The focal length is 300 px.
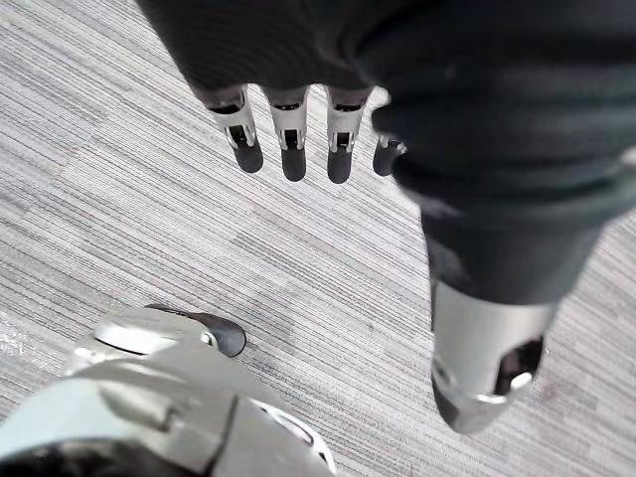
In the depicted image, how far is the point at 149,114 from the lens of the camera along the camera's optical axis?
1.877 ft

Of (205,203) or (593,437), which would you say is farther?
(593,437)

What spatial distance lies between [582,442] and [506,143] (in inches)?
37.14

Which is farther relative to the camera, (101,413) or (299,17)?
(101,413)

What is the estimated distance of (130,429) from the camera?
112 millimetres

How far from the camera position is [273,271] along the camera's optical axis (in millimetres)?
580

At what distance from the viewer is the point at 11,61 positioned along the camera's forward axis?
0.538m

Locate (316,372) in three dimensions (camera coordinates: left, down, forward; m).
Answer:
(0.020, 0.237, 0.571)

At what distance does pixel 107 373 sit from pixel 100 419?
29 millimetres

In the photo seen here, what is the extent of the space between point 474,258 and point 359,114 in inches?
4.24

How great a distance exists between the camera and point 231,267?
1.844ft

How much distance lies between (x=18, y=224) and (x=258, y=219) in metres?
0.395

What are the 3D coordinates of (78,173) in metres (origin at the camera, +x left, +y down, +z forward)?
(0.441, -0.130, 0.533)

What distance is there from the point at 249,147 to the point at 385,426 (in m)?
0.606

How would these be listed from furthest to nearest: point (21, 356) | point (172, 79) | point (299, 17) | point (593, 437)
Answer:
point (593, 437), point (172, 79), point (21, 356), point (299, 17)

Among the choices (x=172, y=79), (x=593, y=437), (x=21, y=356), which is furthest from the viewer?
(x=593, y=437)

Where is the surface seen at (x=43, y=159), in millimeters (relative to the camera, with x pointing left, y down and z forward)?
(497, -153, 525)

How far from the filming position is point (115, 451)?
10.5 centimetres

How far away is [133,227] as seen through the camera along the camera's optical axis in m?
0.537

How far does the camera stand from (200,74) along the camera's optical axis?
0.286ft

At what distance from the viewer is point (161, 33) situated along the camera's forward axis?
0.075 metres

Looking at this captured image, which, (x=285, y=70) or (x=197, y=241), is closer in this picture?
(x=285, y=70)

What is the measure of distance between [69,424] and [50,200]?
57.5 centimetres
